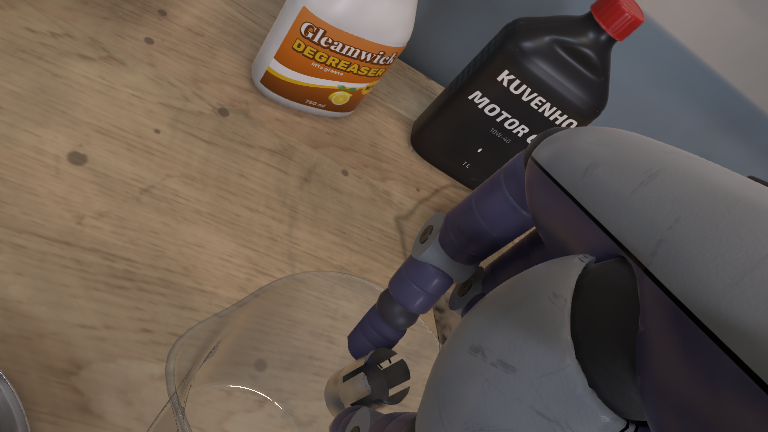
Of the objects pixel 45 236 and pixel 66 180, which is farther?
pixel 66 180

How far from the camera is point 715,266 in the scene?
0.212ft

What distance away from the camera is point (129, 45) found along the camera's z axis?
16.46 inches

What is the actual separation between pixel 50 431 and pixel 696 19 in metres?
0.65

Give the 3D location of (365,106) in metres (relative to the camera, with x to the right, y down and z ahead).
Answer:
(-0.019, -0.112, 0.544)

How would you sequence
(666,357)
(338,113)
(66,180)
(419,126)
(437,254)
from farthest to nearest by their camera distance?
1. (419,126)
2. (338,113)
3. (66,180)
4. (437,254)
5. (666,357)

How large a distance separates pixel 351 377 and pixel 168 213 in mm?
238

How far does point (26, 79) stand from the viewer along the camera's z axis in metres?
0.36

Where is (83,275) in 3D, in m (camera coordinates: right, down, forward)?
(-0.178, 0.035, 0.315)

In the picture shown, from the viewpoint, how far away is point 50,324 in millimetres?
294

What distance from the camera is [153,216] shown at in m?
0.36

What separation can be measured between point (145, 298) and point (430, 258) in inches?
9.14

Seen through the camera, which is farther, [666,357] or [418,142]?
[418,142]

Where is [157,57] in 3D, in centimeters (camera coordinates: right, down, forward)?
(-18.2, -12.7, 42.7)

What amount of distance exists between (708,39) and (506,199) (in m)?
0.56

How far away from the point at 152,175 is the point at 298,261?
12.0 cm

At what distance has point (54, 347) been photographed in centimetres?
28.9

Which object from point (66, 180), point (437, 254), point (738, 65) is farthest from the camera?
point (738, 65)

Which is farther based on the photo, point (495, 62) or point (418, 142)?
point (418, 142)

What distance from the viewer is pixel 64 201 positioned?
1.085 feet

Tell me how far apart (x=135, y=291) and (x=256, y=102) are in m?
0.20

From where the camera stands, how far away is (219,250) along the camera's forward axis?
0.37 meters

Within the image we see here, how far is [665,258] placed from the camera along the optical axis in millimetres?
72
